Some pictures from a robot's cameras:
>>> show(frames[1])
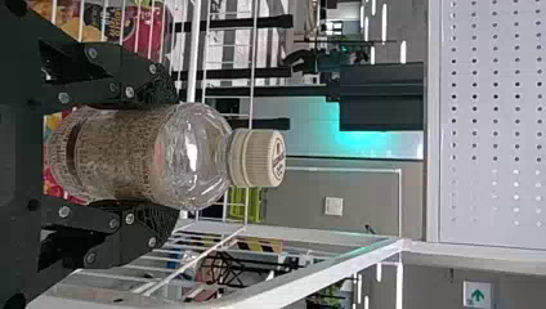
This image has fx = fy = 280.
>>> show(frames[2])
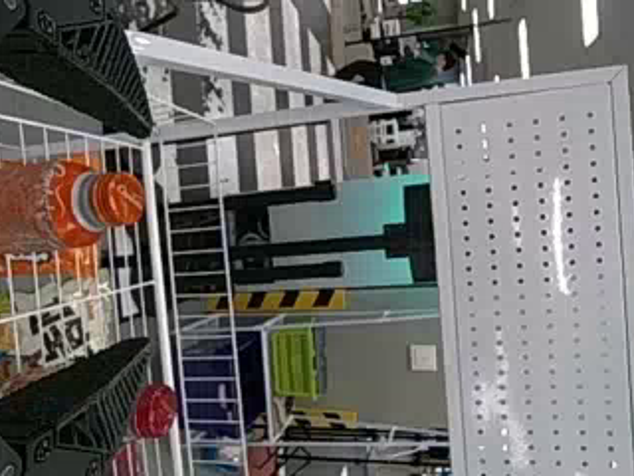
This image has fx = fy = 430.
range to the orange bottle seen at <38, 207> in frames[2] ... 0.9 ft
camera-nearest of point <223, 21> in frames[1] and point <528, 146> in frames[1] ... point <528, 146> in frames[1]
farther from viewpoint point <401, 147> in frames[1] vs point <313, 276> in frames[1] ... point <401, 147> in frames[1]
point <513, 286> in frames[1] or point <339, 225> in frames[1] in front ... point <339, 225> in frames[1]
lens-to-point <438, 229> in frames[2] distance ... 1.5 ft
